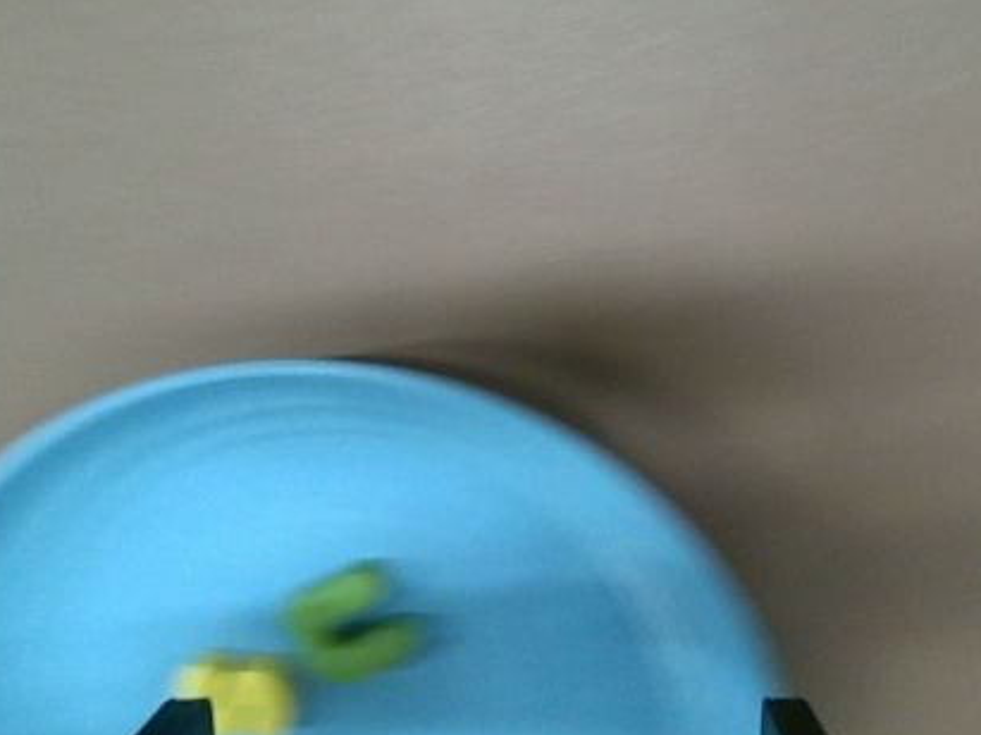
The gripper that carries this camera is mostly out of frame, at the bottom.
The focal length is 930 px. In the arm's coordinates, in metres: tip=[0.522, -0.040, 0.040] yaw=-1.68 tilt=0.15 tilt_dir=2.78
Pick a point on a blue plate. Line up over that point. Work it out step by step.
Blue plate: at (63, 499)
Where the gripper would land: (508, 610)
Offset right in the picture ≈ -0.092 m
Offset up in the picture ≈ 0.030 m
Picture right, in the arm's axes = (cos(yaw), sin(yaw)) = (cos(-1.68), sin(-1.68)) = (-0.109, -0.994)
Picture up, in the arm's axes = (-sin(yaw), cos(yaw)) = (0.994, -0.109)
Move = offset right * picture right + offset up * picture up = -0.092 * (-0.109, -0.994) + 0.030 * (0.994, -0.109) = (0.040, 0.088) m
New position = tip + move = (0.522, -0.040) + (0.040, 0.088) = (0.562, 0.048) m
Length of the move = sqrt(0.040^2 + 0.088^2) = 0.097 m
Lined up to begin with (within 0.02 m)? 0.097 >= 0.02, so no
